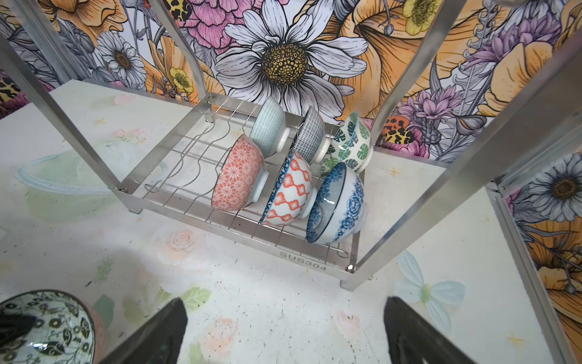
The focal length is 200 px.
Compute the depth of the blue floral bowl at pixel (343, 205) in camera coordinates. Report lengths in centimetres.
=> 24.1
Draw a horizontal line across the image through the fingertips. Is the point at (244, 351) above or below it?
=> below
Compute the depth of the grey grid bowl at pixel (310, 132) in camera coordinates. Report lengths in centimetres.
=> 33.0
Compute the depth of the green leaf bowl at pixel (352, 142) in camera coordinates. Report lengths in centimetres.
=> 31.1
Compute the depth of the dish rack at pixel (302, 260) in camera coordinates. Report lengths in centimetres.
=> 27.7
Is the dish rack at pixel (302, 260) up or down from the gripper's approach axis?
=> down
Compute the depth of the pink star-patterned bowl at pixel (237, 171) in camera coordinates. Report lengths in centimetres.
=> 26.7
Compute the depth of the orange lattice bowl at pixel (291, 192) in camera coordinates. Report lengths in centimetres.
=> 25.7
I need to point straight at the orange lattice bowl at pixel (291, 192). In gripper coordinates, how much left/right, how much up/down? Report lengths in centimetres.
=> 1.1 to the right, 2.8 down
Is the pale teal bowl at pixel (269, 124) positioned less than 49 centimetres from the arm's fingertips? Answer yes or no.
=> yes
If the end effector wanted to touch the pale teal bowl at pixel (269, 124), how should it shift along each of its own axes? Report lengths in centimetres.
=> 2.3 to the left, 2.8 up, 29.4 forward
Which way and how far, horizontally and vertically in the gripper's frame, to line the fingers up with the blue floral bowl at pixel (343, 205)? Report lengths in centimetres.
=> 7.2 to the right, 3.3 down
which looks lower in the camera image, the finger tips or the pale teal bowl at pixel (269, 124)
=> the finger tips
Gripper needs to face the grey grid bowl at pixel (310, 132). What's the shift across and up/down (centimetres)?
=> 4.5 to the right, 2.0 up
